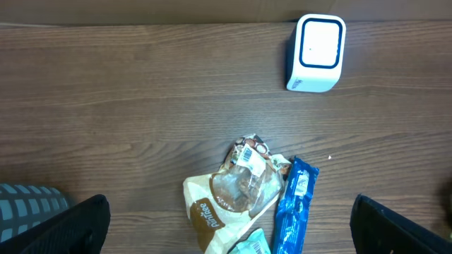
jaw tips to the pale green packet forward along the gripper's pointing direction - 19.4 cm
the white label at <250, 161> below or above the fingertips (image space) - above
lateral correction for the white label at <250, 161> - right
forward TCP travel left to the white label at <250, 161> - 26.5 cm
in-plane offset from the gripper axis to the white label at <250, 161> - 4.0 cm right and 15.7 cm down
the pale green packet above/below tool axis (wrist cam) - 27.6 cm down
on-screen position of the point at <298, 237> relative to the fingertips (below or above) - below
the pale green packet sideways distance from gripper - 4.8 cm right
